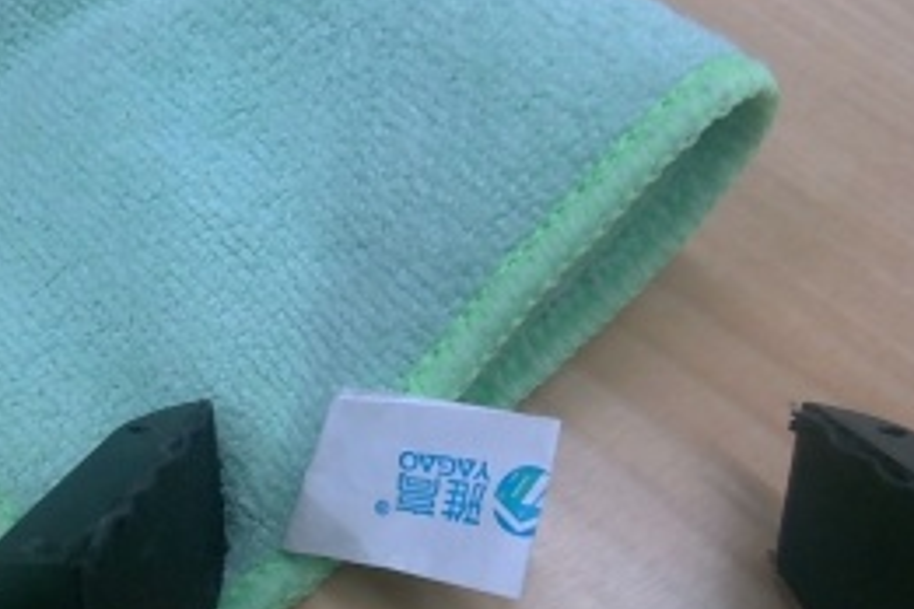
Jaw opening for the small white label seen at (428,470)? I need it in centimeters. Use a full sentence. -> Side to side, the width of the small white label seen at (428,470) is about 1.9 centimeters.
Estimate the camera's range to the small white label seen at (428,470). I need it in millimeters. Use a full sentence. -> The small white label seen at (428,470) lies at roughly 83 millimeters from the camera.
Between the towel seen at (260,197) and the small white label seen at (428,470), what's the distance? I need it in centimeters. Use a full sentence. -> The 3D distance between the towel seen at (260,197) and the small white label seen at (428,470) comes to 4.4 centimeters.
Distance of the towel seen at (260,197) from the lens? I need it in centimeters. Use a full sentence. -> From the lens, the towel seen at (260,197) is about 10.0 centimeters away.
